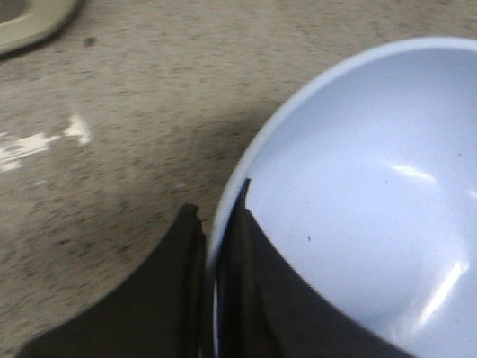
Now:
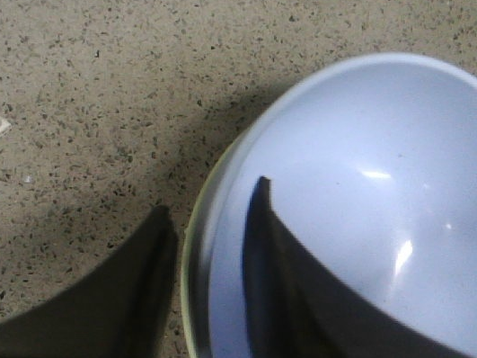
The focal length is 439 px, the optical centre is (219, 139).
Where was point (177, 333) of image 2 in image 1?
hidden
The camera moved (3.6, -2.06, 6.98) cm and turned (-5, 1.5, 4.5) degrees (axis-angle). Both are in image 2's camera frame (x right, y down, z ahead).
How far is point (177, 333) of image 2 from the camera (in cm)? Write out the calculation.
In image 1: hidden, so can't triangulate
Depth by eye ≈ 18.1 cm
